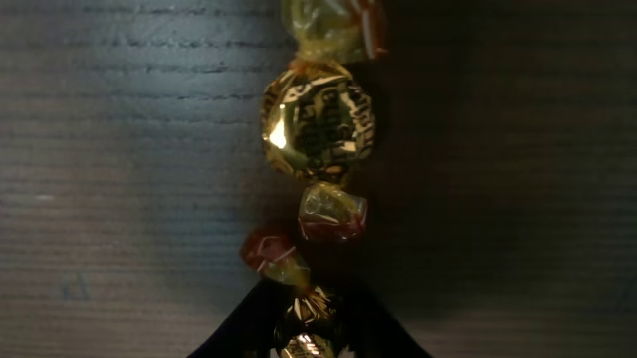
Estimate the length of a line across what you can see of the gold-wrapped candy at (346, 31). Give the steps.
Physical span ≈ 1.7 cm
Edge pixels: (290, 31), (384, 31)
Span in the image = 384 - 290 = 94 px
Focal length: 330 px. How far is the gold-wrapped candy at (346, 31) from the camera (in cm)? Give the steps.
Depth = focal length · physical span / span in the image = 330 · 1.7 / 94 = 6.0 cm
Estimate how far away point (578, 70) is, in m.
0.069
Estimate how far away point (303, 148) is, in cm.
6.1
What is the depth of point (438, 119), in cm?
7.4
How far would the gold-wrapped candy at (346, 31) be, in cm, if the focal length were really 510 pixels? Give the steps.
Depth = focal length · physical span / span in the image = 510 · 1.7 / 94 = 9.2 cm
